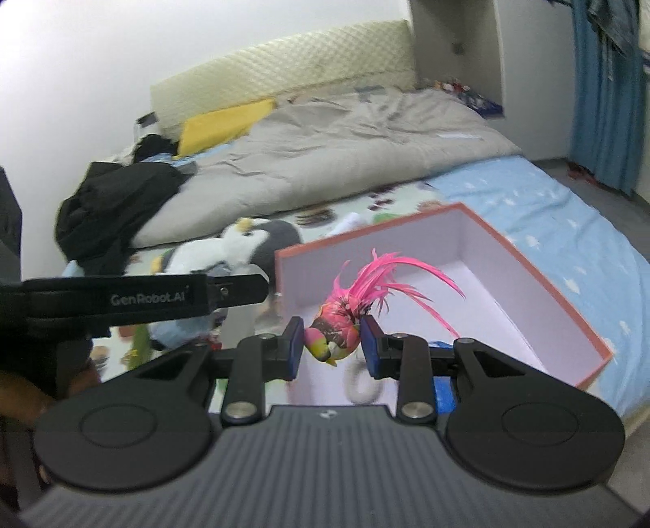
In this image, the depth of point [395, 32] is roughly 155 centimeters.
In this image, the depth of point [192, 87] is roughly 166 centimeters.
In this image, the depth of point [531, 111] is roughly 151 centimeters.
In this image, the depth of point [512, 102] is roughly 147 centimeters.
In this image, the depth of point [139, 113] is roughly 175 centimeters.
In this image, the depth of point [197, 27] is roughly 147 centimeters.
